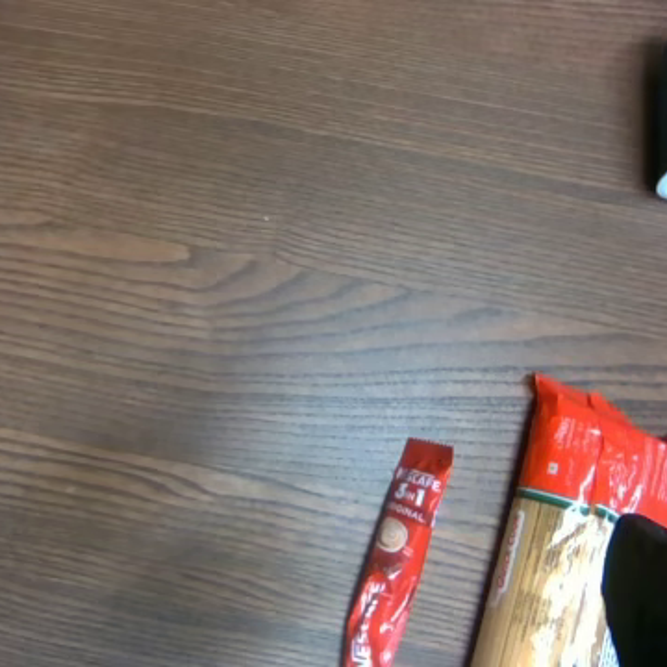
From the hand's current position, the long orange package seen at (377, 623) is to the right.
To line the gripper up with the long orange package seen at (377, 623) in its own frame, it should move 5 cm to the right and 19 cm down.
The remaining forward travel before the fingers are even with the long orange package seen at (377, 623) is 14 cm.
